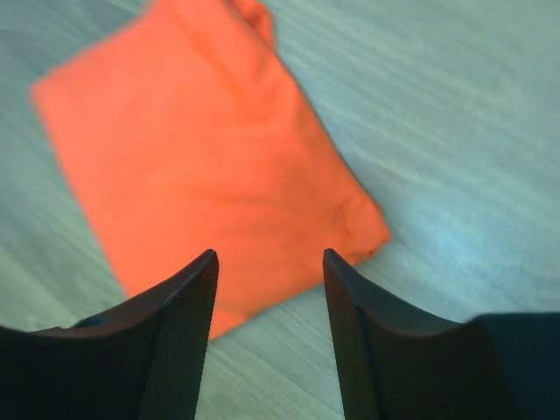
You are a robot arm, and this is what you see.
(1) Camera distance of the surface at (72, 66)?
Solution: 0.301 meters.
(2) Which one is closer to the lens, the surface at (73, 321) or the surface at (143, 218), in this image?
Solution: The surface at (143, 218).
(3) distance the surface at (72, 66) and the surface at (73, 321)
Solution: 0.229 meters.
